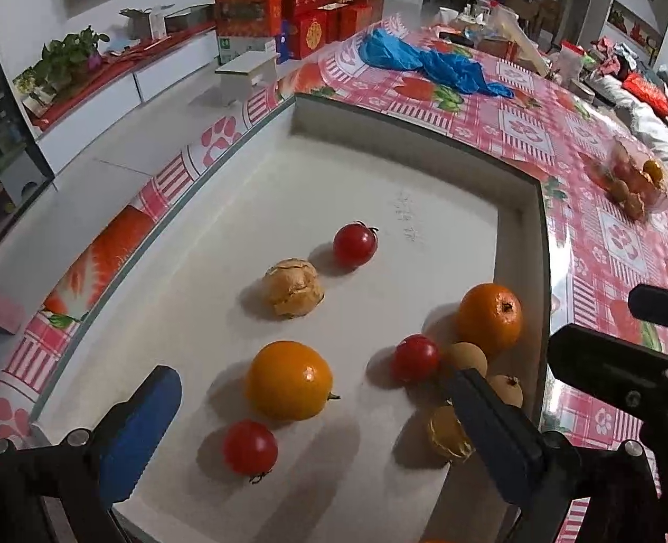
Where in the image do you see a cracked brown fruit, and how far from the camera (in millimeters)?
(294, 288), 153 millimeters

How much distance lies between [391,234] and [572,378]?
0.144 metres

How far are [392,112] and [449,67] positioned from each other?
0.546ft

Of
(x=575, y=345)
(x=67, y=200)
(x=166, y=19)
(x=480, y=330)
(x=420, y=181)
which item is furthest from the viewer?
(x=166, y=19)

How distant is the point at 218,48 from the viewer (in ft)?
4.950

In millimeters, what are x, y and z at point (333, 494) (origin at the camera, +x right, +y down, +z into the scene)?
(1, 100, 122)

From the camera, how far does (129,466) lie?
0.202ft

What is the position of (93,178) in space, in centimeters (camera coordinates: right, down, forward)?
(-95.9, -38.1, 100.8)

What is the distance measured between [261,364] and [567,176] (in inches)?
14.14

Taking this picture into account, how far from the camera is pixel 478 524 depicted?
11.3 centimetres

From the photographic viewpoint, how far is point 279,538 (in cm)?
10.7

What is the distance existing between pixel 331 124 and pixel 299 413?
218mm

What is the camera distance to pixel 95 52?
3.006 ft

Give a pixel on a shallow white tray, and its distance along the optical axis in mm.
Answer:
[417, 136], 230 mm

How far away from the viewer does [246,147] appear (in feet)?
0.677

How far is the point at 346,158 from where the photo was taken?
0.801ft

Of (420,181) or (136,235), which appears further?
(420,181)

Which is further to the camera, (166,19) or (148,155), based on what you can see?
(166,19)

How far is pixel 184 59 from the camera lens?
1310 mm
